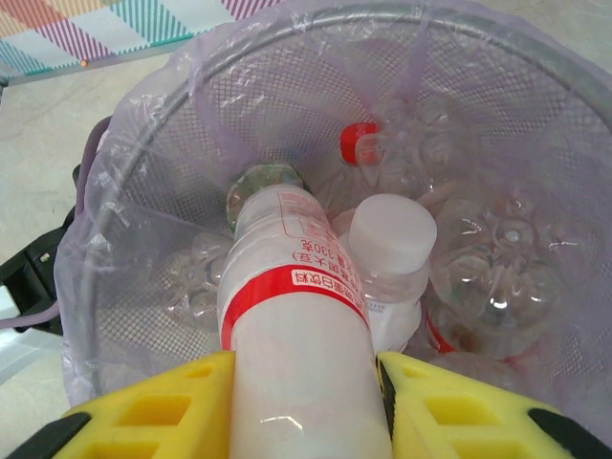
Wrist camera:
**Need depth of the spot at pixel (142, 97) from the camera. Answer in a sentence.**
The spot at pixel (142, 97) sits 174 mm from the camera.

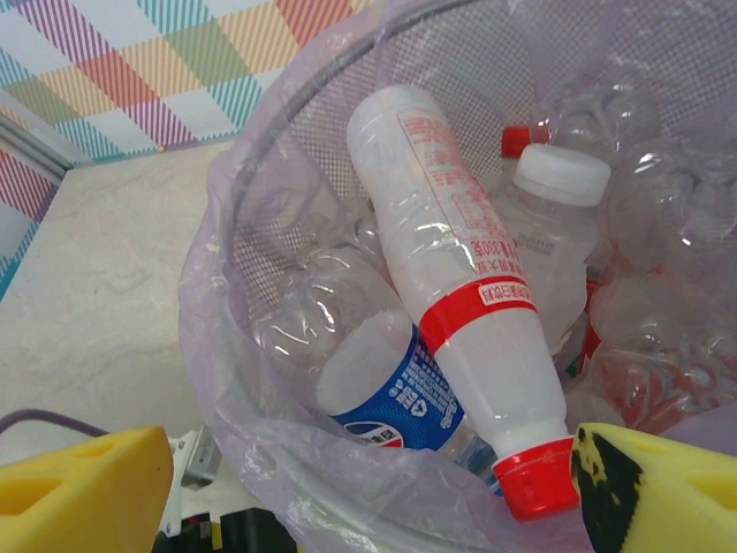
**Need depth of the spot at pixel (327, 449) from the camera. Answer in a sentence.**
The spot at pixel (327, 449) sits 159 mm from the camera.

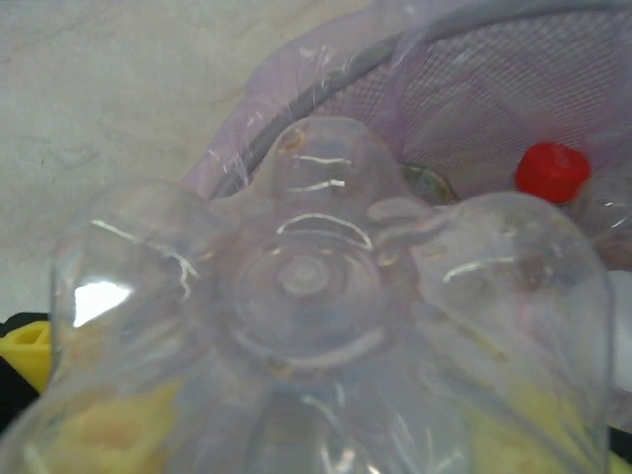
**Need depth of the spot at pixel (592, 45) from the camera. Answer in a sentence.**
The spot at pixel (592, 45) sits 127 mm from the camera.

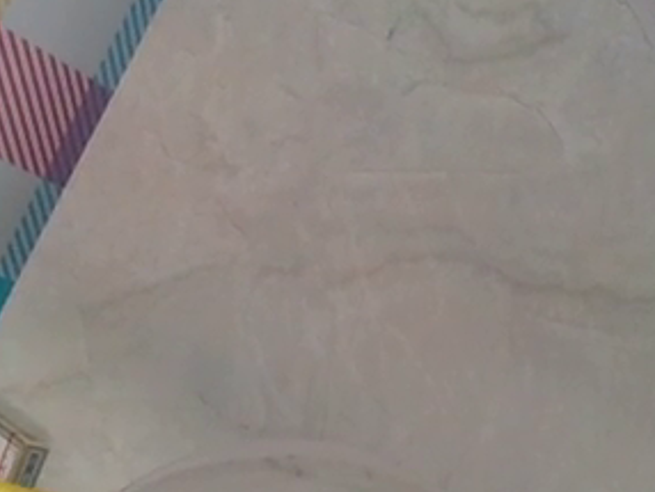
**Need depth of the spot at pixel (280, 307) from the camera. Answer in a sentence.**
The spot at pixel (280, 307) sits 496 mm from the camera.

